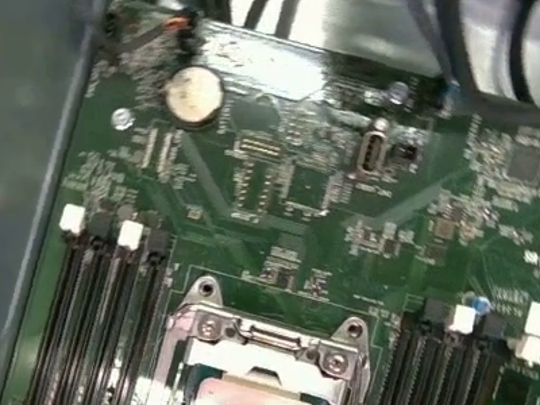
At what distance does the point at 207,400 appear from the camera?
0.182 m

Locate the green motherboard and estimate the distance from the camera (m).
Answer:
[321,232], 0.199 m

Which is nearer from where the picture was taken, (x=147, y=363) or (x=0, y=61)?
(x=0, y=61)

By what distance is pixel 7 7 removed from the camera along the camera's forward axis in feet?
0.426

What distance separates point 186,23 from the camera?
183 millimetres

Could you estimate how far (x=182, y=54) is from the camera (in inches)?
7.84

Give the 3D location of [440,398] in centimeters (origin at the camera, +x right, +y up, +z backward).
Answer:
(6.1, -7.1, -19.4)

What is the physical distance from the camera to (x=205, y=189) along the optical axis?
0.196 meters

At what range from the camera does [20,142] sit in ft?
0.517

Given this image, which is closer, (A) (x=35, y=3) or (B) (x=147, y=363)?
(A) (x=35, y=3)

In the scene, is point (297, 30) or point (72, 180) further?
point (297, 30)

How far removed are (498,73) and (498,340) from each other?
0.103m

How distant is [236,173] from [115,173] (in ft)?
0.146

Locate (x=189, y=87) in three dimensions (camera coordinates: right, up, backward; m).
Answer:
(-0.029, 0.041, -0.193)

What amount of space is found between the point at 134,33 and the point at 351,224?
0.107 meters

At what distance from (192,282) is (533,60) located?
0.158 metres

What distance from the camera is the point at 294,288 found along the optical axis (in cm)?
19.6

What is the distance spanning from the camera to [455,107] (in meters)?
0.207
